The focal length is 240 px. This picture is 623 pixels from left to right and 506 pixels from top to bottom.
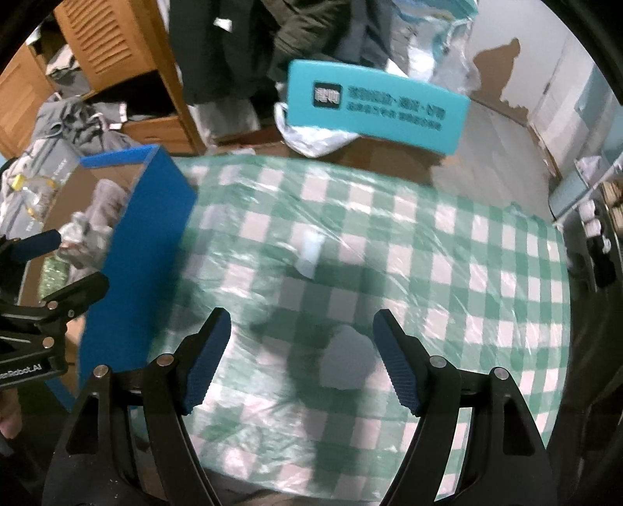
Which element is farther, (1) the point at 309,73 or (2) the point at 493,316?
(1) the point at 309,73

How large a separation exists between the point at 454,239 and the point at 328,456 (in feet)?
0.985

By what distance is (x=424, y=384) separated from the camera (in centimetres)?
6.2

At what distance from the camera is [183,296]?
0.823ft

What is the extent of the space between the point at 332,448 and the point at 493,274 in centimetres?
29.4

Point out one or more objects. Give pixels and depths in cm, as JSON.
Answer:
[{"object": "green checked tablecloth", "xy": [447, 253], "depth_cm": 26.6}, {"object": "teal box", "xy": [373, 105], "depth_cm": 35.8}]

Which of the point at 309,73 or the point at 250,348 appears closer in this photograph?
the point at 250,348

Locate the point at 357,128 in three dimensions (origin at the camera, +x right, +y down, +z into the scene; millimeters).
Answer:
(104, -231, 399)

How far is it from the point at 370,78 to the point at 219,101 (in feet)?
1.581

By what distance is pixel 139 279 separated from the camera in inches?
8.37

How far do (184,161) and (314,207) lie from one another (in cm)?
22.5

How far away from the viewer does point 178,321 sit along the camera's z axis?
23.9 centimetres

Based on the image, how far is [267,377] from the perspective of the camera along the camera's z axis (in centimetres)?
22.4

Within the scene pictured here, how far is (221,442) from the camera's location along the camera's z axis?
0.606 feet

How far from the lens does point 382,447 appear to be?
0.182 metres

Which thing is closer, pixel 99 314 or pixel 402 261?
pixel 99 314

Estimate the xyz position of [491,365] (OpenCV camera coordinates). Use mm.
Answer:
(242, 145, 209)

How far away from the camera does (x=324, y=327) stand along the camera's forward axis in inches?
9.75
